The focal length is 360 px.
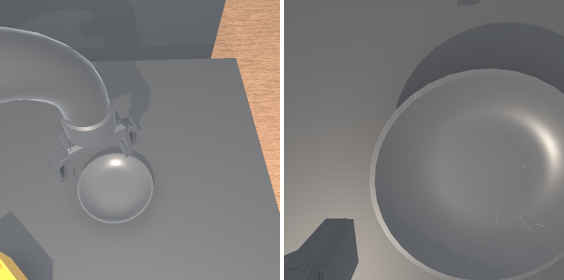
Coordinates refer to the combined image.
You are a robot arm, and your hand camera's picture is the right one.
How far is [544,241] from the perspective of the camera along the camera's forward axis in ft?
0.69

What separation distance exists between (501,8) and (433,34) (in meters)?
0.04

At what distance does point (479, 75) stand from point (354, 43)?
0.07 metres

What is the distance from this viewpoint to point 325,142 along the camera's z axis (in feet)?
0.72

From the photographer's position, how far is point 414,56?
200 mm

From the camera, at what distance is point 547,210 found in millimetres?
212

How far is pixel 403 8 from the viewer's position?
194 mm

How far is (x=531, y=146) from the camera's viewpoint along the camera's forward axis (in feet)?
0.67

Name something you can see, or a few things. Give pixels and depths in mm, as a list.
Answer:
- bowl [485,175]: 213 mm

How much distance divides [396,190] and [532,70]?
0.335 feet

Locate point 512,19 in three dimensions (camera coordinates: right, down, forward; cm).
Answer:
(4.7, -6.4, 19.0)

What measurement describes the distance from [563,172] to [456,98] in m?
0.08

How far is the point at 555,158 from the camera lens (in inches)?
8.01

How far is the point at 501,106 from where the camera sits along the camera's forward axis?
198mm

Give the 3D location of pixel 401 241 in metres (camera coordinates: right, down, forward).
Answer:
(-0.013, 0.059, 0.210)
